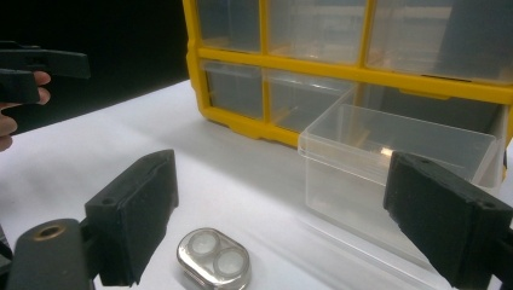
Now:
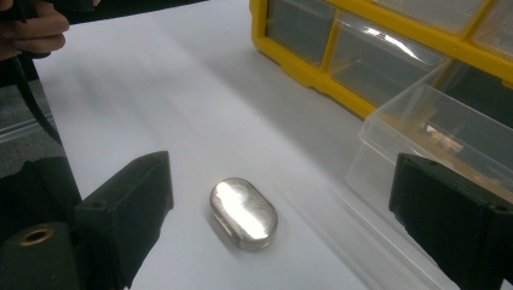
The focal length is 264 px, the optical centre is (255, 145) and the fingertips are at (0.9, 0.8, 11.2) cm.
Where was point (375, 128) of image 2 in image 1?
[312, 143]
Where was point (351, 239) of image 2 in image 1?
[327, 260]
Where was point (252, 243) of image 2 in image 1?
[227, 287]
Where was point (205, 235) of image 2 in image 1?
out of view
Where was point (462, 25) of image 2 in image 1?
[355, 58]
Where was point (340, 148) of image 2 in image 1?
[298, 182]
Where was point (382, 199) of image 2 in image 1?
[348, 215]
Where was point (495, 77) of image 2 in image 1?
[393, 88]
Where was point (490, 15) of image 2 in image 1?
[371, 47]
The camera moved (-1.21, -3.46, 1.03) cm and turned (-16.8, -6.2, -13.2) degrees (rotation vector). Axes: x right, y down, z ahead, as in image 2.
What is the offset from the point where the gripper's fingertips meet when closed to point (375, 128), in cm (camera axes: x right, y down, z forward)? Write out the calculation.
Same point in image 1: (312, 143)
Lens distortion: small
Corrected for the turn = (312, 143) rotated by (16.8, 6.2, 13.2) degrees = (354, 80)
Parallax in y = 80 - 128 = -48 px
Pixels from centre = 80 - 145 = -65 px
Depth = (focal length × move down - pixels from centre × move ahead) / parallax = (264 × (-3.46) - (-65) × 1.03) / (-48) = (-913.44 - (-66.95)) / (-48) = -846.49 / (-48) = 17.6 cm
Right of the camera = (x - centre x) × depth / focal length = (375 - 255) × 17.6 / 264 = 8.0 cm
Down from the camera = (y - centre y) × depth / focal length = (128 - 145) × 17.6 / 264 = -1.1 cm
Offset = (right, down, depth) - fingertips = (8.0, -1.1, 17.6) - (0.9, 0.8, 11.2) = (7.1, -1.9, 6.4) cm
Between the fingers? no
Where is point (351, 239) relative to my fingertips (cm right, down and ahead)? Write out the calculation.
Same point in image 1: (327, 260)
Lens distortion: small
Corrected for the turn = (327, 260) rotated by (16.8, 6.2, 13.2) degrees = (333, 194)
Parallax in y = 194 - 239 = -45 px
Pixels from centre = 194 - 145 = 49 px
Depth = (focal length × move down - pixels from centre × move ahead) / parallax = (264 × (-3.46) - 49 × 1.03) / (-45) = (-913.44 - 50.47) / (-45) = -963.91 / (-45) = 21.4 cm
Right of the camera = (x - centre x) × depth / focal length = (351 - 255) × 21.4 / 264 = 7.8 cm
Down from the camera = (y - centre y) × depth / focal length = (239 - 145) × 21.4 / 264 = 7.6 cm
Offset = (right, down, depth) - fingertips = (7.8, 7.6, 21.4) - (0.9, 0.8, 11.2) = (6.9, 6.8, 10.2) cm
Between the fingers? no
